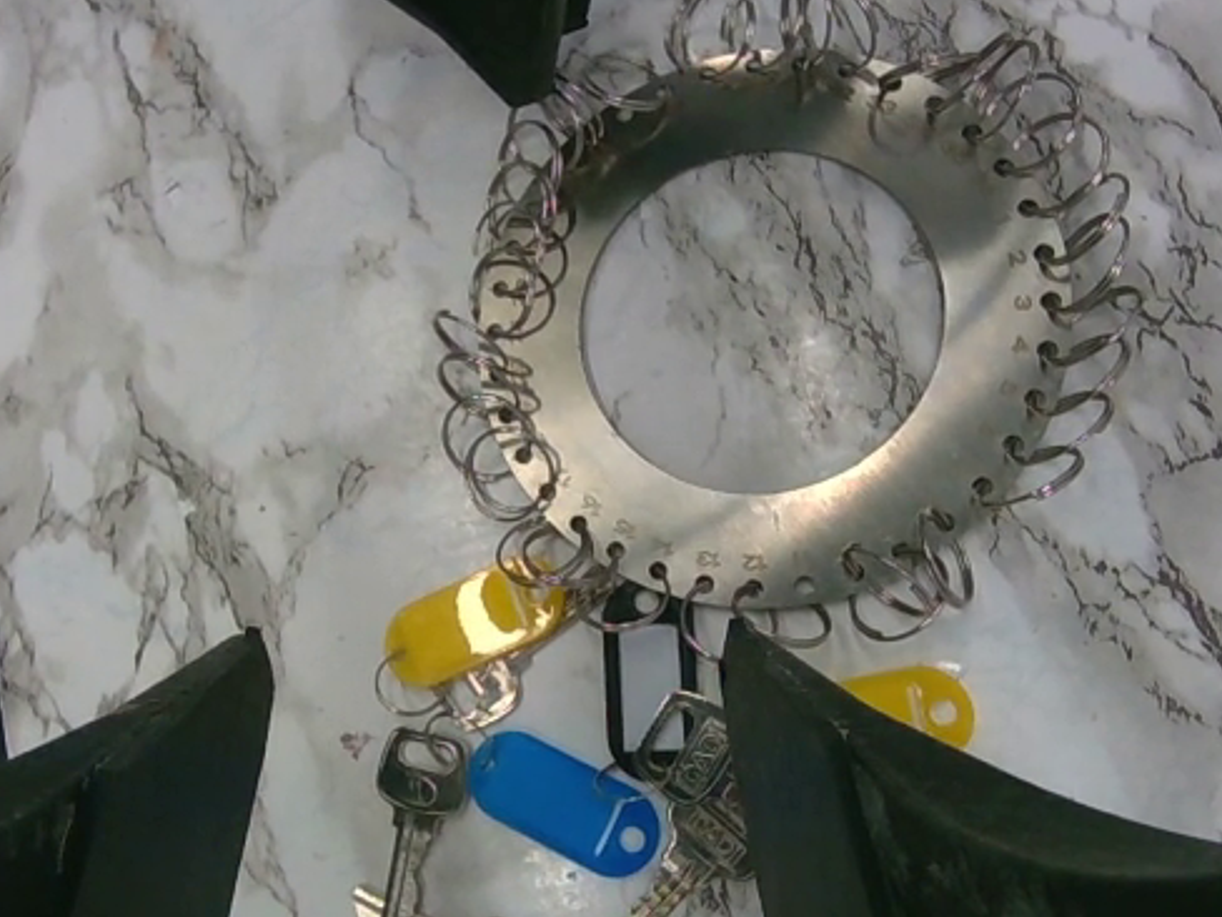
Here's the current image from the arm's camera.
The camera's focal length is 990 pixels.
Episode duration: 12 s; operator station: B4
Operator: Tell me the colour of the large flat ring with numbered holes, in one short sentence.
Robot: The large flat ring is silver.
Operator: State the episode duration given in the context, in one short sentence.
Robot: The episode duration is 12 s.
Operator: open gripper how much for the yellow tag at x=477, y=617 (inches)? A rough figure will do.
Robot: 1
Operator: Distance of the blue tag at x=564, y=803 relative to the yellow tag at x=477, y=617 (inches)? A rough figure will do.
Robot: 2
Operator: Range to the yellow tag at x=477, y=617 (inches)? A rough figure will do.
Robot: 10
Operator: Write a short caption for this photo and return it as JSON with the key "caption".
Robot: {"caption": "A round metal key holder with many small rings, beside keys and plastic tags on a marble-patterned surface"}
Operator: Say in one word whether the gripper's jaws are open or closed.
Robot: Open
